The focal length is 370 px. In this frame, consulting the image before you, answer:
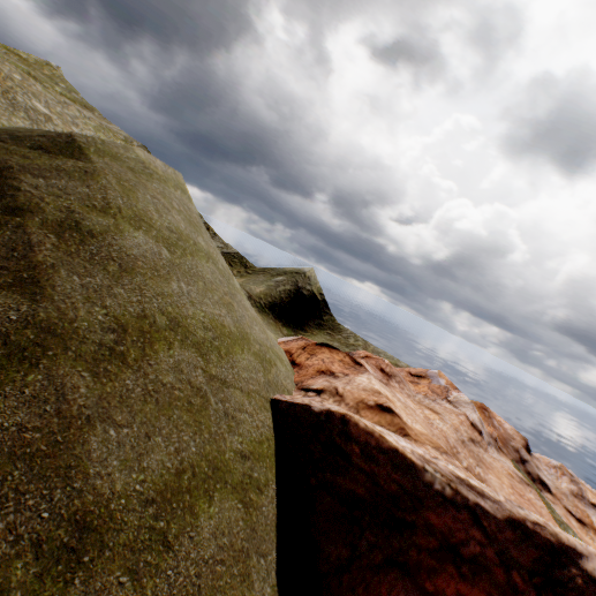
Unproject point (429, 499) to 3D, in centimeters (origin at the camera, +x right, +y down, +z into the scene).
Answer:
(376, 579, 1047)

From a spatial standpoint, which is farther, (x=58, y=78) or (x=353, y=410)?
(x=58, y=78)

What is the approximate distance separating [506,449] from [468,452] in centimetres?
1053

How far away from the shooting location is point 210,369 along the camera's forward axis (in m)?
10.1

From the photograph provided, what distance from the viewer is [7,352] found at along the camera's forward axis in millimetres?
6730

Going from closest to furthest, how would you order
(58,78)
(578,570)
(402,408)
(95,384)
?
(95,384) → (578,570) → (402,408) → (58,78)

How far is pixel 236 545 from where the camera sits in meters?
8.26

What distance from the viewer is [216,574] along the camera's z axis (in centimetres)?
755

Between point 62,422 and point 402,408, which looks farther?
point 402,408

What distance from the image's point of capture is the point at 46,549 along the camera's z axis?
5.75 metres

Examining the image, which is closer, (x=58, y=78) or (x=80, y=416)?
(x=80, y=416)

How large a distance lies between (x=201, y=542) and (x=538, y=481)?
27.3 meters

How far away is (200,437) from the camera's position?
8.74 m

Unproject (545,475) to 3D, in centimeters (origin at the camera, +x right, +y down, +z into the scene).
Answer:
(1863, 1339, 2749)

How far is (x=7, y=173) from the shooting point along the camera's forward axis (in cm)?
918

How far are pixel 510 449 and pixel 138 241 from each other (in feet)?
88.8

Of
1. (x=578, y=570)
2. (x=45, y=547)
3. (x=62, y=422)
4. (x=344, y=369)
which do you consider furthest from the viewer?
(x=344, y=369)

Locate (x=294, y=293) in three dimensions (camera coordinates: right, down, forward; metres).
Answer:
(-0.31, -0.35, 31.95)

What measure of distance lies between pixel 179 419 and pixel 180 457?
827 mm

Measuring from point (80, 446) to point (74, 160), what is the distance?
832 cm

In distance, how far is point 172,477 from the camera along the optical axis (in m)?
7.73

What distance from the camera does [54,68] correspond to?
60710mm

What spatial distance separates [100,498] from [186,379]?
10.3ft
